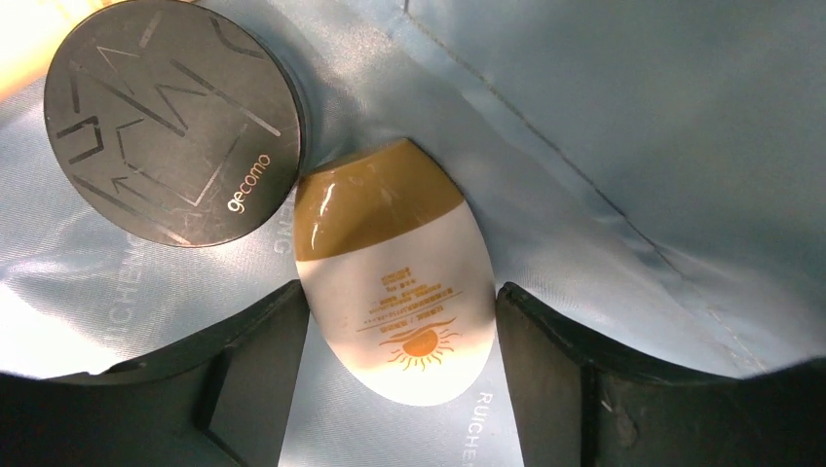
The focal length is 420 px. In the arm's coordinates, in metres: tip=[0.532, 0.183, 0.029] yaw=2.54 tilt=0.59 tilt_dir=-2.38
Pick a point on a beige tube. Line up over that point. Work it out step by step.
Beige tube: pixel (38, 19)
Spot straight below the gripper: (399, 289)
Offset right in the picture: about -0.088 m
Offset up in the picture: about 0.081 m
Picture right, in the arm's axes = (cos(yaw), sin(yaw)) = (cos(2.54), sin(2.54)) = (-0.824, 0.566)
Picture up, in the arm's axes = (-sin(yaw), cos(yaw)) = (-0.566, -0.824)
Move = offset right * picture right + offset up * picture up = -0.088 * (-0.824, 0.566) + 0.081 * (-0.566, -0.824) = (0.027, -0.117) m
New position = tip + move = (0.532, 0.183) + (0.027, -0.117) = (0.559, 0.066) m
Distance to move = sqrt(0.027^2 + (-0.117)^2) = 0.120 m
Lined up already (within 0.02 m)? 0.120 >= 0.02, so no
